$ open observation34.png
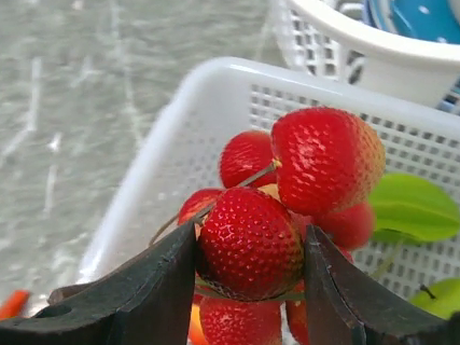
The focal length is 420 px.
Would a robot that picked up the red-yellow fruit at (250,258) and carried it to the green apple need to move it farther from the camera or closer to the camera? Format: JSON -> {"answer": "farther"}
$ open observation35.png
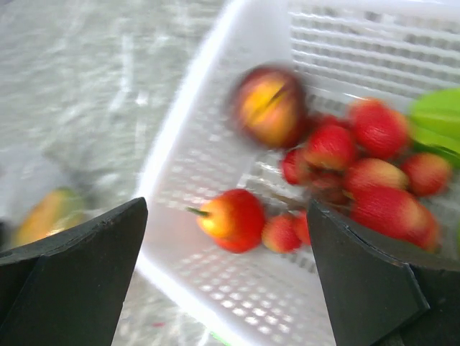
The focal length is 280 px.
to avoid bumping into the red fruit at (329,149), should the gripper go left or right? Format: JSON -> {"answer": "left"}
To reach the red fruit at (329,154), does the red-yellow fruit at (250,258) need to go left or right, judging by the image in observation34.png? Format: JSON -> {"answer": "right"}
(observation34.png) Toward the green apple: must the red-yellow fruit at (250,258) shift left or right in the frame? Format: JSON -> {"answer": "right"}
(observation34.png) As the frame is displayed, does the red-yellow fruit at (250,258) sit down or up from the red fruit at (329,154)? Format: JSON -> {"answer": "down"}
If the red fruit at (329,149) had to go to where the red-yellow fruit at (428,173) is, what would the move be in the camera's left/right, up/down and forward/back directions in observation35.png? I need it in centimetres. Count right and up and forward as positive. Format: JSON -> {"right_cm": 7.5, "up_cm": -1.8, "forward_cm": -0.6}
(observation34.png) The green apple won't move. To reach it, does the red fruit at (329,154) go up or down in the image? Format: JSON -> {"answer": "down"}
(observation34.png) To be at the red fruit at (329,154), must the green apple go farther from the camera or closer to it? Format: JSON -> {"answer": "closer"}
